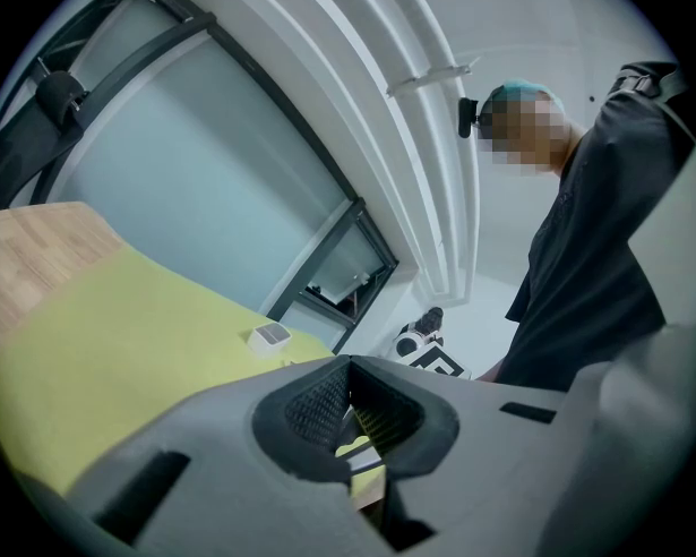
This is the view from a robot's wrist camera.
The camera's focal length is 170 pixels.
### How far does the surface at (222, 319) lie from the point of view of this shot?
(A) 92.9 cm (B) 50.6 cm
(B)

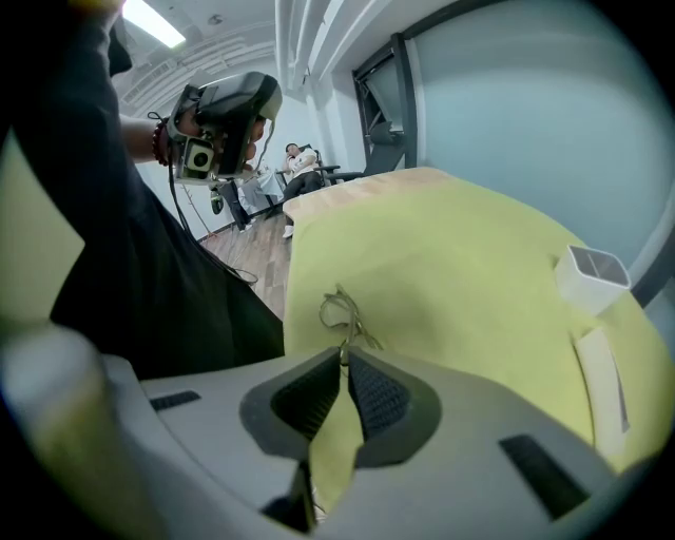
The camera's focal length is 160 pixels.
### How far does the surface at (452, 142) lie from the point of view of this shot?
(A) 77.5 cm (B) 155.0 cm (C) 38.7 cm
(A)

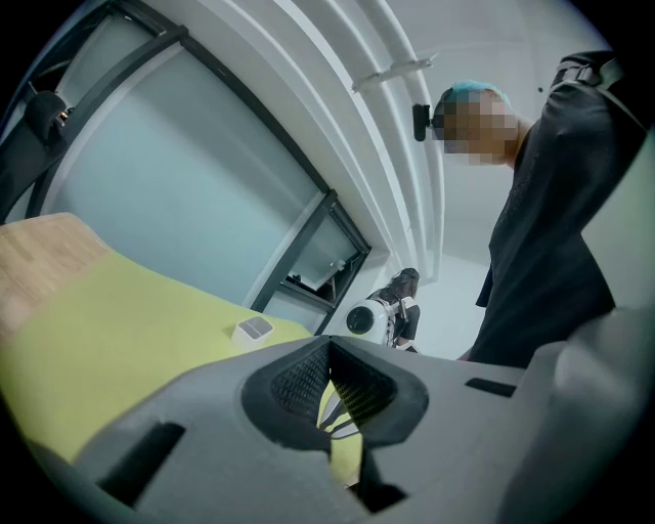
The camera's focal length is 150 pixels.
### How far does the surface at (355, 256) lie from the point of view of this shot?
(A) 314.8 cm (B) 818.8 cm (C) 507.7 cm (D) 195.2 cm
(D)

